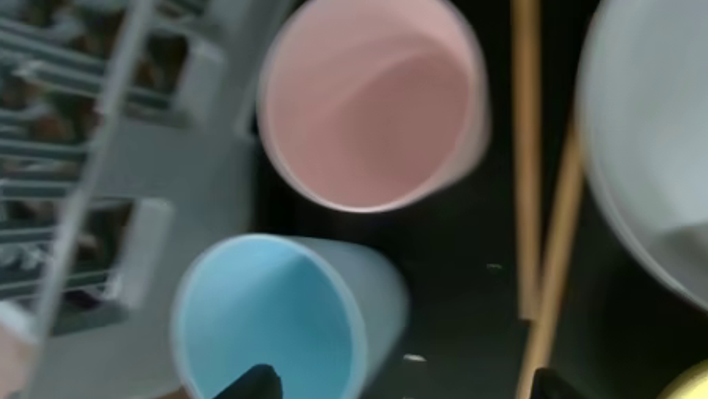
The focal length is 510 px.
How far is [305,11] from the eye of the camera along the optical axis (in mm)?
175

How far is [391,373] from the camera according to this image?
254 mm

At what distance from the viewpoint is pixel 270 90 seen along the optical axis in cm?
18.3

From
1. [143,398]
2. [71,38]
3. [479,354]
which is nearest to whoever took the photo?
[479,354]

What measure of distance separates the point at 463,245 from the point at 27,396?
0.632 ft

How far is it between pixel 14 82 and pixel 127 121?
20.1 cm

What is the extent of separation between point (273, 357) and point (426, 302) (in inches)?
3.09

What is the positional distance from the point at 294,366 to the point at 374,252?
66 mm

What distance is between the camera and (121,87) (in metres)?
0.195

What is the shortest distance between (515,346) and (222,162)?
0.164m

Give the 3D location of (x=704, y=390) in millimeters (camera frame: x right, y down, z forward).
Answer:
(124, 68, 168)

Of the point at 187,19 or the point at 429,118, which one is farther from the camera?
the point at 429,118

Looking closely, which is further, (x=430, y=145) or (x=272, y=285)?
(x=430, y=145)

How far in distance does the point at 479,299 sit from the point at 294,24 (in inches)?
5.73

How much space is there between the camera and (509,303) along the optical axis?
230 mm

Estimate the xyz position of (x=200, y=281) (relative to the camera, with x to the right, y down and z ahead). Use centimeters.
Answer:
(-5.6, 3.1, 19.4)

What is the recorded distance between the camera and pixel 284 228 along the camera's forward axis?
273 millimetres

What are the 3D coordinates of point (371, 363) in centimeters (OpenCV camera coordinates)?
(0.7, 5.9, 18.3)

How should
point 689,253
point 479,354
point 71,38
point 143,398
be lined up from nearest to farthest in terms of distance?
point 689,253 < point 479,354 < point 143,398 < point 71,38

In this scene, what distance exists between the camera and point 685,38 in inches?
7.90

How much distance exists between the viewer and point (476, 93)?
160 millimetres

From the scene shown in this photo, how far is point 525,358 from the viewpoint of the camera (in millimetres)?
227
